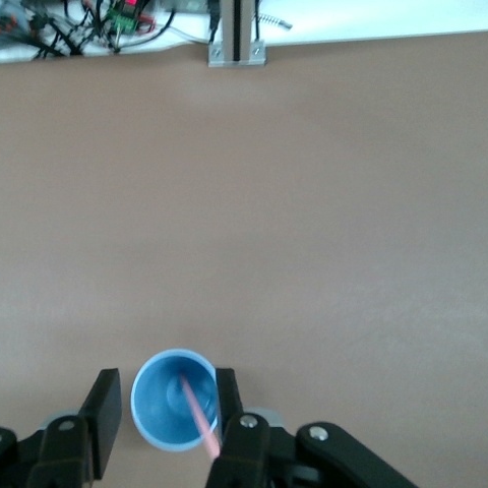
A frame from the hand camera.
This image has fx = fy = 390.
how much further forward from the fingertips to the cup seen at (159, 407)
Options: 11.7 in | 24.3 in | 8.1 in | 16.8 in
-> 8.1 in
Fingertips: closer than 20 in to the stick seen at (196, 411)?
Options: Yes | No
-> Yes
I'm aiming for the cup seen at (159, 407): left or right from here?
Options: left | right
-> left
